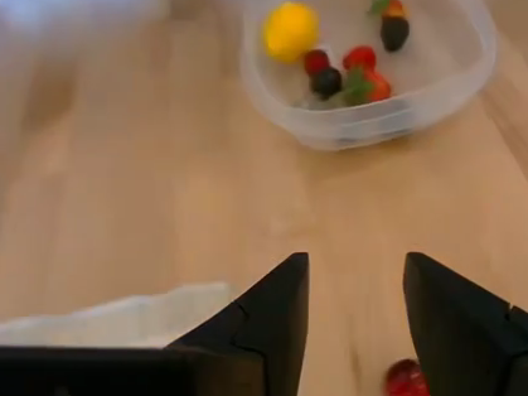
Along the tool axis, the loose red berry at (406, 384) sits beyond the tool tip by 6 cm.
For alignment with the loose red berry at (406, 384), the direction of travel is right.
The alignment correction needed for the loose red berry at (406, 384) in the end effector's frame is 4 cm to the right and 10 cm down.
